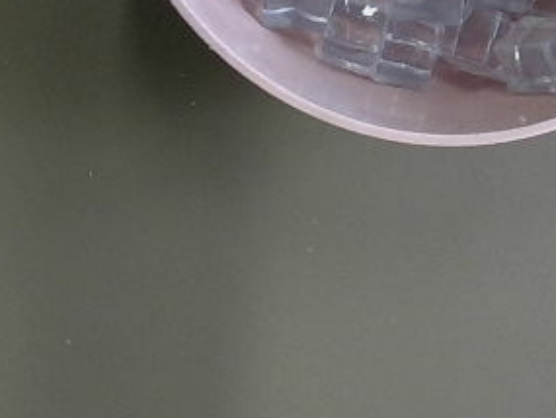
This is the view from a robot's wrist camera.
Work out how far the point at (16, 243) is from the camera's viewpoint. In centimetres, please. Approximately 37.9 cm.
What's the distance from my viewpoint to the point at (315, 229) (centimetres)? I'd estimate 36.7 cm.
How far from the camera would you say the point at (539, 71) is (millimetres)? 287 mm, roughly.
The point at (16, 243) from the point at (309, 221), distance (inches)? Straight line: 4.6 in.
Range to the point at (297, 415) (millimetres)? The point at (297, 415) sits about 378 mm away.
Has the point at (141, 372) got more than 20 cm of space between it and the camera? yes
